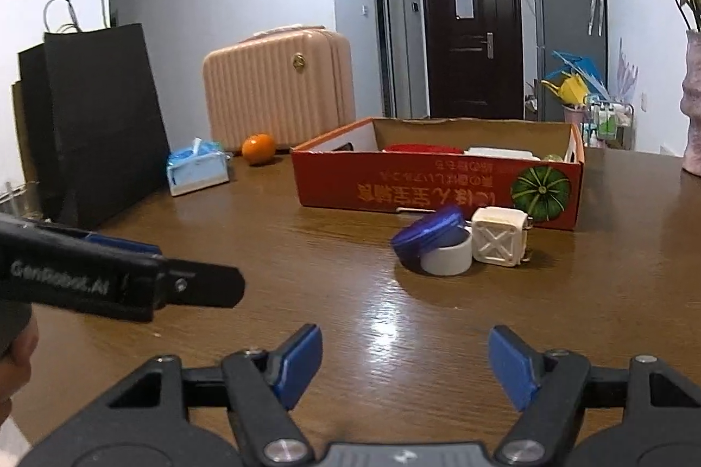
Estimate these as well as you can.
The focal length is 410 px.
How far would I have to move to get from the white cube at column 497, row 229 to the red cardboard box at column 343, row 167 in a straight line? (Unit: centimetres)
20.0cm.
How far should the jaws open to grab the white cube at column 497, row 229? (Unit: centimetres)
4.6cm.
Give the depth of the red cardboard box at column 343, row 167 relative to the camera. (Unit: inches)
17.5in.
